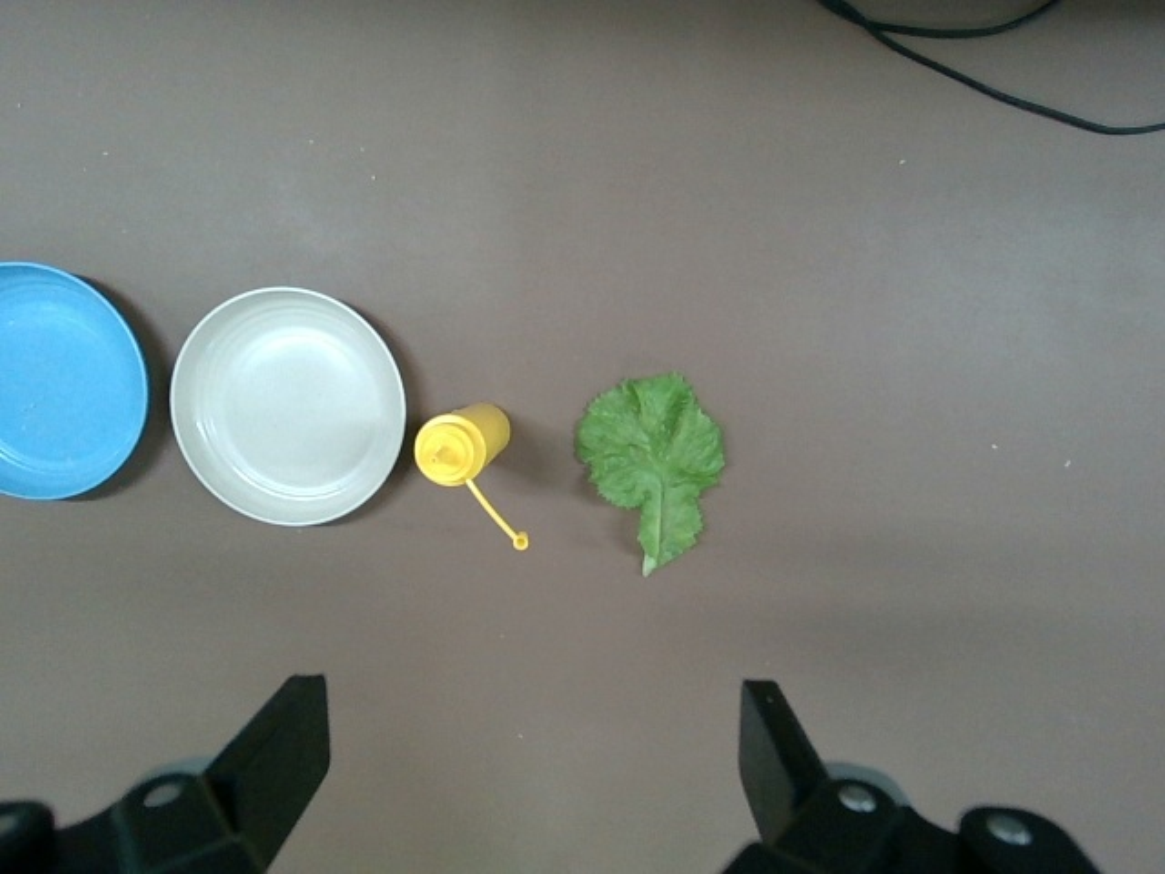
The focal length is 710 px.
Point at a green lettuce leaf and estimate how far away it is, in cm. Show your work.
Position in the image: (648, 445)
Endpoints: (617, 386), (699, 533)
Size in the image = √((699 - 617)² + (533 - 386)²) = 168 px
Physical size ≈ 14.2 cm
Depth = focal length × physical size / size in the image = 710 × 14.2 / 168 = 60.0 cm
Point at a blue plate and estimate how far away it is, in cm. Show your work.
Position in the image: (75, 386)
Endpoints: (73, 277), (73, 494)
Size in the image = 494 - 277 = 217 px
Physical size ≈ 18.3 cm
Depth = focal length × physical size / size in the image = 710 × 18.3 / 217 = 59.9 cm
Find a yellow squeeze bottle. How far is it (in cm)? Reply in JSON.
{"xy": [459, 441], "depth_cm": 45.2}
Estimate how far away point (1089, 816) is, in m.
0.635
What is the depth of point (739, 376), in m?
0.592
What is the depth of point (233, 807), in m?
0.112
